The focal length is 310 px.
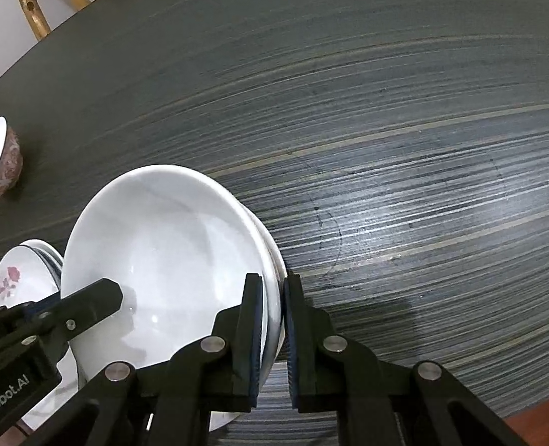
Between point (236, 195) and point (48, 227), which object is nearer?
point (236, 195)

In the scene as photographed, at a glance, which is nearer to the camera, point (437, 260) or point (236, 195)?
point (437, 260)

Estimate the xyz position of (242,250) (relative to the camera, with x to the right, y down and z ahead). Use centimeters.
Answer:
(-1.4, 1.2, 13.2)

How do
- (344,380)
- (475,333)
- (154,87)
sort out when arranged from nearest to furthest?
(344,380) < (475,333) < (154,87)

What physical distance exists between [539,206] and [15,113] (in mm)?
577

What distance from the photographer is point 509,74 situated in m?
0.149

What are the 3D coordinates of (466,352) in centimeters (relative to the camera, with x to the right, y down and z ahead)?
(10.2, 7.1, 13.2)

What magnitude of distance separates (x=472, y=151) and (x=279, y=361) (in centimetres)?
16.3

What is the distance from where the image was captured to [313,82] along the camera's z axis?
186 mm

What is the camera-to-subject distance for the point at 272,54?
7.84 inches

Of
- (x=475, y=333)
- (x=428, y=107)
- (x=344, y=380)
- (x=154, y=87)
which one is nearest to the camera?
(x=344, y=380)

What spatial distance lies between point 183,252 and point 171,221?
0.016 meters

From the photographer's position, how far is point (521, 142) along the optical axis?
0.465 feet

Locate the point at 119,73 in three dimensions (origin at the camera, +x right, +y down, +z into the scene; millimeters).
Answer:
(-149, -141, 243)

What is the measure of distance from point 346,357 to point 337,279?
0.292 ft

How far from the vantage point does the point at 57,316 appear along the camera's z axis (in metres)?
0.101

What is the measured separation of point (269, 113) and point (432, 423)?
0.603 ft

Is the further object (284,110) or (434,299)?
(284,110)

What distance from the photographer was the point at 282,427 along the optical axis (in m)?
0.150

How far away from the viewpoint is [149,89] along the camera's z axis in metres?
0.225

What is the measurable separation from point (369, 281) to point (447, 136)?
0.096m

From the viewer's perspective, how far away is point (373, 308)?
151mm

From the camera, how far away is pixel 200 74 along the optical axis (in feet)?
0.698
